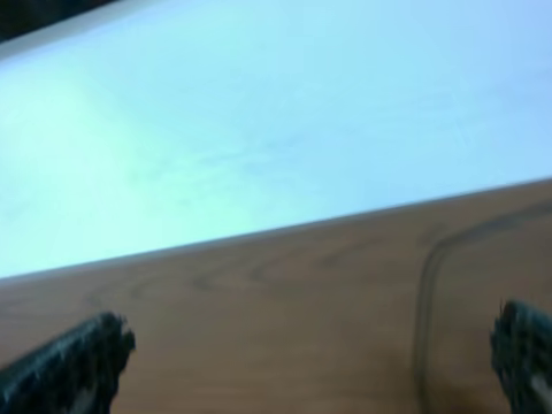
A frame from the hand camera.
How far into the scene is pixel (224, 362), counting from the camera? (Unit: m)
~0.430 m
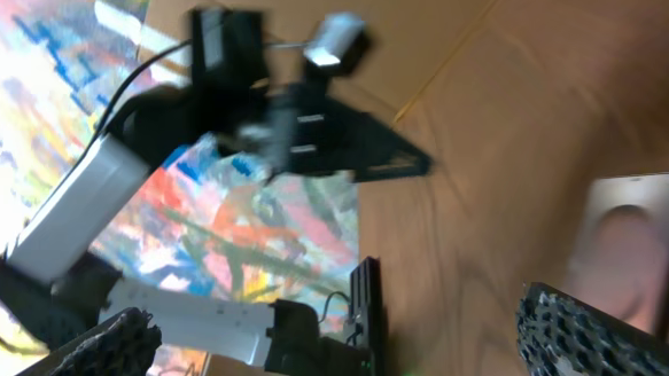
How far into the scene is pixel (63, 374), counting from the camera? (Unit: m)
~0.061 m
